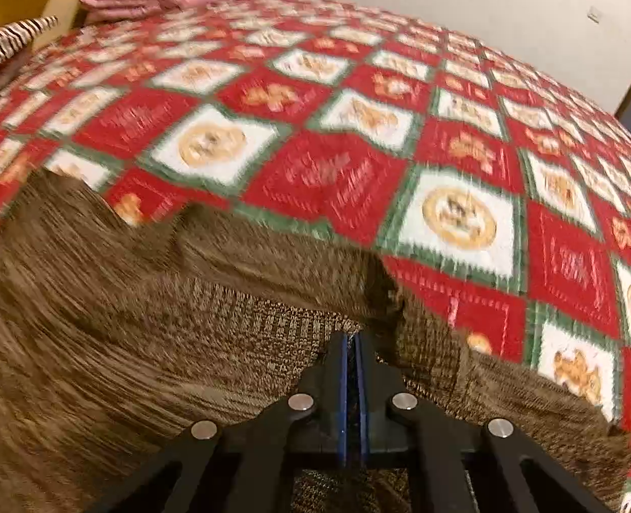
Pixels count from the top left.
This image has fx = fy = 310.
Estimate depth: the spot at pixel (467, 124). (in cm) about 27.1 centimetres
Work out how far the brown sweater @ (141, 315) is from the camera's viewpoint. (in cm) about 12.7 centimetres
Can you tell how far the spot at pixel (511, 122) is from the camera in cm? about 29.7 centimetres
Along the viewing direction, how far away is the spot at pixel (108, 93) in cm? about 25.7 centimetres
Is the spot at pixel (518, 61) more in the foreground than the spot at pixel (185, 30)? no
